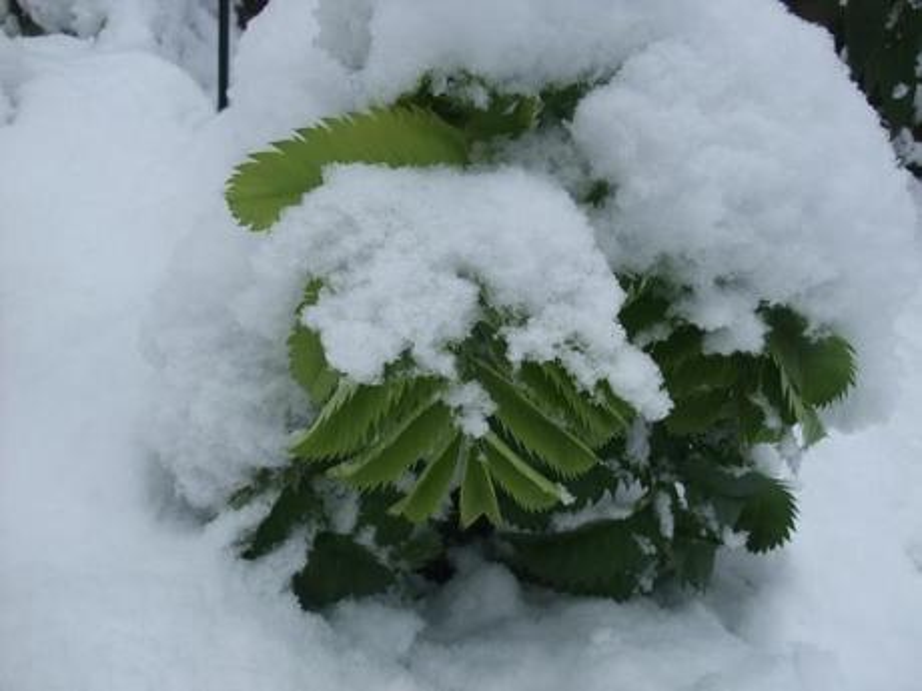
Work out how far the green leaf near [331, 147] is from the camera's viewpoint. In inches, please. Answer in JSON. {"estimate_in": 43.2}
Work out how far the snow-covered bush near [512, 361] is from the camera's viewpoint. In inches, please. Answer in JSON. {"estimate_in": 41.2}
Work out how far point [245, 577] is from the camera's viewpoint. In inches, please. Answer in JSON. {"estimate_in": 47.1}
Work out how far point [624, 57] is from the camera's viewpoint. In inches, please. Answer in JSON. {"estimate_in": 45.3}
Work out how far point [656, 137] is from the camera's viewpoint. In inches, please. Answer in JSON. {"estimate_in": 44.1}
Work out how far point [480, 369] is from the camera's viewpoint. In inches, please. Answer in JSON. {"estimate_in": 41.7}
